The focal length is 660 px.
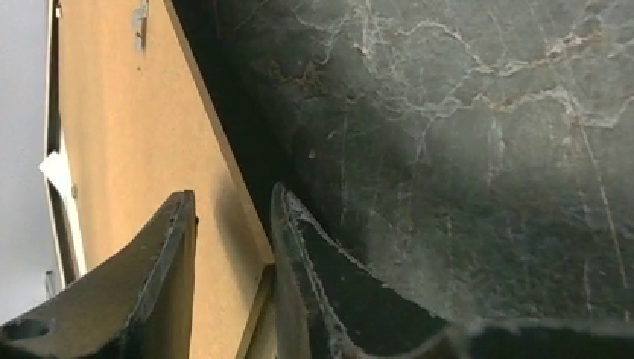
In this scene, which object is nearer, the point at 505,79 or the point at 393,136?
the point at 505,79

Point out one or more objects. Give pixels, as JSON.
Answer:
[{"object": "board", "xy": [116, 113]}]

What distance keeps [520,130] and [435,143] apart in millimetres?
23

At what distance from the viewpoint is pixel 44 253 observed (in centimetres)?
84.5

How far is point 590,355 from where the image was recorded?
0.036 meters

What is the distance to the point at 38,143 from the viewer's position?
2.647 ft

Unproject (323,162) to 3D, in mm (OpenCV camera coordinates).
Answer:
(1, -5, 179)

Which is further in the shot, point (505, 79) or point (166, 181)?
point (166, 181)

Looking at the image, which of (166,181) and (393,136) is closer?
(393,136)

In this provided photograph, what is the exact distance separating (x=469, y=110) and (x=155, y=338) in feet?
0.247

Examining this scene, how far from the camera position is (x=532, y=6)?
11.3 cm

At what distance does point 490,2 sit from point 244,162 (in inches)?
4.37

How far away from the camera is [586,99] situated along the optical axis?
0.106 metres

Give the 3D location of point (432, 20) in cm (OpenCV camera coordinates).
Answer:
(2.3, -3.2, 13.5)

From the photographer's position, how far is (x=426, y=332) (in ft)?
0.247

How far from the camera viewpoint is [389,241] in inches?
6.08

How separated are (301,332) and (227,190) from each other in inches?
3.13

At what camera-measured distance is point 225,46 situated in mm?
234
